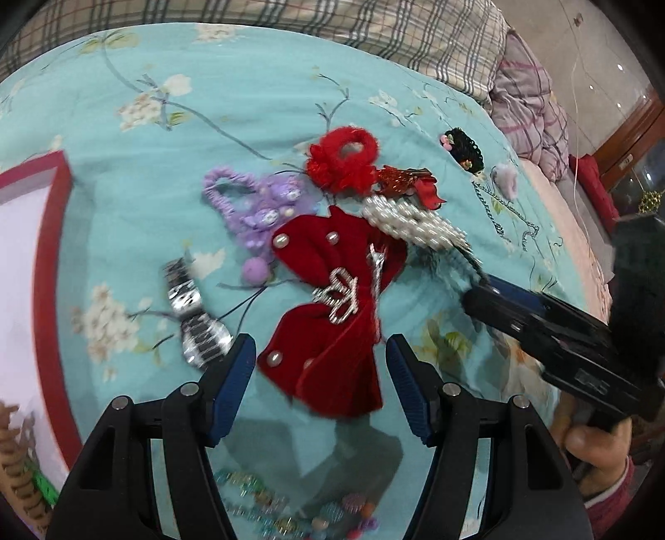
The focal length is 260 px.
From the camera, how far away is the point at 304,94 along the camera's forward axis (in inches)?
8.09

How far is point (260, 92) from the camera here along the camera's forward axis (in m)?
0.192

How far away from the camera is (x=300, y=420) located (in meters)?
0.124

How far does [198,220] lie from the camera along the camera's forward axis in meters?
0.156

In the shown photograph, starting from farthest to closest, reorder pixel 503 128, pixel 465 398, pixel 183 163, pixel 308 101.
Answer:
pixel 503 128, pixel 308 101, pixel 183 163, pixel 465 398

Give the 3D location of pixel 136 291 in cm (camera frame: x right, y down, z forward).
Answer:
(-10.9, 1.2, 12.3)

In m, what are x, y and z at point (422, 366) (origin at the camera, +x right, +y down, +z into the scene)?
(0.040, 0.037, 0.089)

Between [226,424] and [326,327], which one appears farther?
[326,327]

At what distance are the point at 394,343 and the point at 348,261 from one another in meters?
0.057

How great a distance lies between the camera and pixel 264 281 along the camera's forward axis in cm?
15.2

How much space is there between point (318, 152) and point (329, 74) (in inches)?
6.04

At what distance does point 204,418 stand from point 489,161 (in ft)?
1.455

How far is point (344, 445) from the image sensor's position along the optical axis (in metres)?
0.121

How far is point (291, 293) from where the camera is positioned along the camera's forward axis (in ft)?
0.506

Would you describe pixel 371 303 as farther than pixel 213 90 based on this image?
No

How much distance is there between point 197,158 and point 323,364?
0.168 metres

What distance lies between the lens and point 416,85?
30.2cm

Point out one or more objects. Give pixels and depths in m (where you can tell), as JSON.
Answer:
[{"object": "red scrunchie", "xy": [344, 158], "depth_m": 0.172}, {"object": "red velvet bow", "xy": [332, 307], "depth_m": 0.138}, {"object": "purple bear tie", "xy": [253, 204]}, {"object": "beaded bracelet", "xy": [284, 525]}, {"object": "silver watch", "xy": [195, 315], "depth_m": 0.135}, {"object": "red tray", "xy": [50, 257]}]
